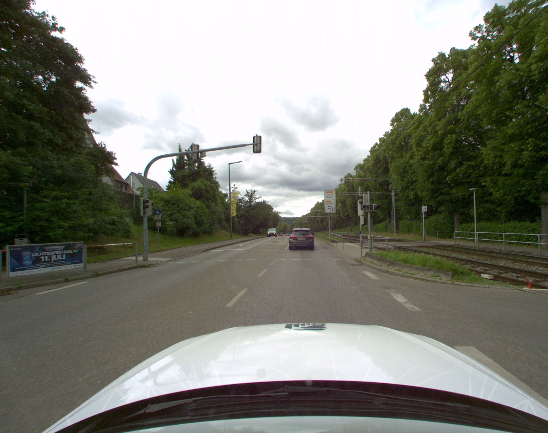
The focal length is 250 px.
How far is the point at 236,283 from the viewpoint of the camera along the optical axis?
6.98 metres

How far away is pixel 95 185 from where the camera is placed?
15426 millimetres

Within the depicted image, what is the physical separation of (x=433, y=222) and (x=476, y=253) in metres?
12.4

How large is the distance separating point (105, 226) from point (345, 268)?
1528 cm

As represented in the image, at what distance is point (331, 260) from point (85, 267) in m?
9.76

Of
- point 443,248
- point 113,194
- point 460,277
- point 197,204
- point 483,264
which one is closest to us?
point 460,277

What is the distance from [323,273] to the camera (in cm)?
837

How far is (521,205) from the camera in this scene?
1527cm

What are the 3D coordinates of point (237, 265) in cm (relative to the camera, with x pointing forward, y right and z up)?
(1046, -144, -201)

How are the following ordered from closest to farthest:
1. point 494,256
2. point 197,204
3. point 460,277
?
point 460,277, point 494,256, point 197,204

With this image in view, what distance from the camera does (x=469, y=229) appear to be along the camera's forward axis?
1870cm

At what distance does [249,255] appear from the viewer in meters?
14.5

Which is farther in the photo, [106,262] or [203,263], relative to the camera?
[106,262]

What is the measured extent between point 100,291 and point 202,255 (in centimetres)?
913

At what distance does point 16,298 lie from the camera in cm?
683

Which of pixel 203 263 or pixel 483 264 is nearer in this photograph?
pixel 483 264

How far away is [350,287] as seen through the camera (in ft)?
20.8

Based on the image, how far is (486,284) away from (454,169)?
18084 mm

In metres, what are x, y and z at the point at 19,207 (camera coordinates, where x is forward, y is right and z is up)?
(11.44, -10.14, 0.32)

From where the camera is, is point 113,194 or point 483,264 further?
point 113,194

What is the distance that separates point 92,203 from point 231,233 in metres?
29.7

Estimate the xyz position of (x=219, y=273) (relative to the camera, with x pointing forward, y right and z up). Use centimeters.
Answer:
(895, -185, -196)

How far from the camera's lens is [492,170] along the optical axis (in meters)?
17.1
